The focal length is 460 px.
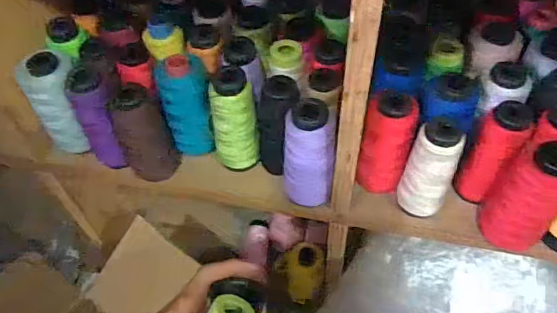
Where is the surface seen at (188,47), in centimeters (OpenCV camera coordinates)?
(-9.1, -11.0, 46.7)

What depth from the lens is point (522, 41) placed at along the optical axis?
0.446 metres

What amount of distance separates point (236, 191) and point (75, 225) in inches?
12.57

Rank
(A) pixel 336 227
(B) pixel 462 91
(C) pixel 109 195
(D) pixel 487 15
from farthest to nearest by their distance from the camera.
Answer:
(C) pixel 109 195
(A) pixel 336 227
(D) pixel 487 15
(B) pixel 462 91

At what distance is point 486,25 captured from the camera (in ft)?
1.493

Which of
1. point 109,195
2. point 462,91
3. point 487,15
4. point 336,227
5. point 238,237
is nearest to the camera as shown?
point 462,91

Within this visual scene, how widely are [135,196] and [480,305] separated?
486 millimetres

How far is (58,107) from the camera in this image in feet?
1.507

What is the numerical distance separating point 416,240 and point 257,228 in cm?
30.3

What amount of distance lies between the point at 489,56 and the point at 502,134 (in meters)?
0.085

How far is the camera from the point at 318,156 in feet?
1.354

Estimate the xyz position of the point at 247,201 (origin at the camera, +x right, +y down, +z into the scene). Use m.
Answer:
(-0.058, 0.085, 0.862)

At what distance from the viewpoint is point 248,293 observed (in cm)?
36.3

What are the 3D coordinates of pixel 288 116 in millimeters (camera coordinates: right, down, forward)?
(9, -35, 402)

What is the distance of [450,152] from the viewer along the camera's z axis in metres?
0.381

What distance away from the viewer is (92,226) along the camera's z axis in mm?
630

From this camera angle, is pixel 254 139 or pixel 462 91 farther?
pixel 254 139

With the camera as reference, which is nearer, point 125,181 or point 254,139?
point 254,139

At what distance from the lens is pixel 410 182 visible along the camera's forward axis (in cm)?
43.2

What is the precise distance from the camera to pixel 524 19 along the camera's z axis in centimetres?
46.0

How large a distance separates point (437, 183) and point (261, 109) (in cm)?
17.6

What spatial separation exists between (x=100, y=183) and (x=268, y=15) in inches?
13.23

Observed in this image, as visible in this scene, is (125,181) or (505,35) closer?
(505,35)
